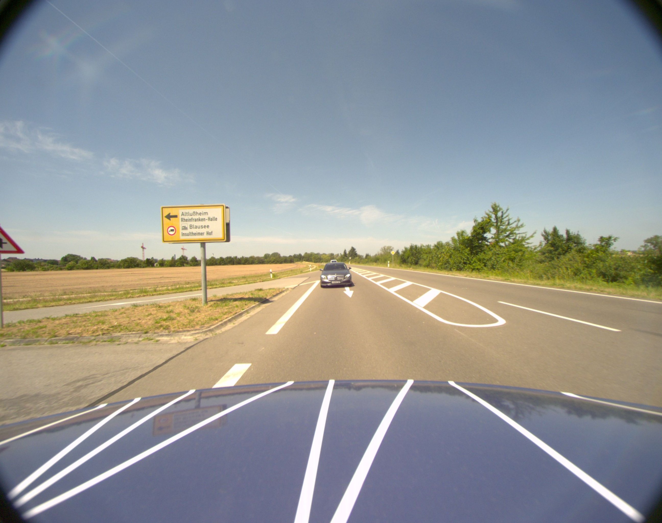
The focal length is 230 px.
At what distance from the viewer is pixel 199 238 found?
7885 mm

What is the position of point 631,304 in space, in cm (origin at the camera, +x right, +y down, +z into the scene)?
(901, 122, 700)

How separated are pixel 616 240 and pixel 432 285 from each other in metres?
9.77

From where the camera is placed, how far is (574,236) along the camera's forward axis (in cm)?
3361

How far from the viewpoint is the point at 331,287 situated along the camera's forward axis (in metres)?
14.6

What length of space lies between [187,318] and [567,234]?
47.6m

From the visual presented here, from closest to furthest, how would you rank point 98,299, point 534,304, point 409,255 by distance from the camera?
point 534,304, point 98,299, point 409,255

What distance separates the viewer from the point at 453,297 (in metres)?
9.16

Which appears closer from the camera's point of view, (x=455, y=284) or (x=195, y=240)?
(x=195, y=240)

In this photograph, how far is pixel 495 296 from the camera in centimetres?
910

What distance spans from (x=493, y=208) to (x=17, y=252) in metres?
30.9

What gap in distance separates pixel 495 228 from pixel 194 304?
2650 cm

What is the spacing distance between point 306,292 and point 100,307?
9.76m

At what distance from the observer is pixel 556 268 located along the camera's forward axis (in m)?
14.6

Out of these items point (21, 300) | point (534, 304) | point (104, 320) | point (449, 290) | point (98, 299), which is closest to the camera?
point (104, 320)

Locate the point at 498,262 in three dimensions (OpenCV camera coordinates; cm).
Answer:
(1666, -14, 2332)

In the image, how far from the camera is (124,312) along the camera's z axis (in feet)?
27.1

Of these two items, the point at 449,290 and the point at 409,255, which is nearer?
the point at 449,290

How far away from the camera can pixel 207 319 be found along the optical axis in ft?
22.2

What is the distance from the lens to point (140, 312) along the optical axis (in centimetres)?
808

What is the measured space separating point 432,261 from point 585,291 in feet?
68.9

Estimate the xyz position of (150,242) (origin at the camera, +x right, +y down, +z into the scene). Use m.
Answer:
(-5.99, -0.70, 7.64)

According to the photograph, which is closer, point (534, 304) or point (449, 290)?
point (534, 304)
